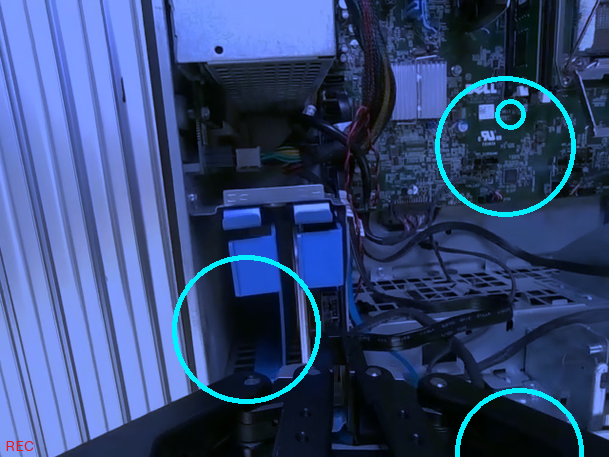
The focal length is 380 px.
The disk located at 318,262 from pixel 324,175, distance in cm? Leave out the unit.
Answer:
9.8
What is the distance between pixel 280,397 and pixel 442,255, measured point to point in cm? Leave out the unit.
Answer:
26.9
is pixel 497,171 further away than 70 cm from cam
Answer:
no
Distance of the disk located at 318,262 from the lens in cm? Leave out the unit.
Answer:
17.1
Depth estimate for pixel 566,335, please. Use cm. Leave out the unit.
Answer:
21.4
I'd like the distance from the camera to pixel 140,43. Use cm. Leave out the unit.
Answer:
29.8
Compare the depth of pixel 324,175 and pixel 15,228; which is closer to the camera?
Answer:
pixel 324,175
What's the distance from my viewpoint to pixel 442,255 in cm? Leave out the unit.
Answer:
33.4
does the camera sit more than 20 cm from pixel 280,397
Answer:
no
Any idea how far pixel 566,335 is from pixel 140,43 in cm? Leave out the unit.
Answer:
36.1
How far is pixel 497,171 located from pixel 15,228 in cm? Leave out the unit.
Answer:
40.2
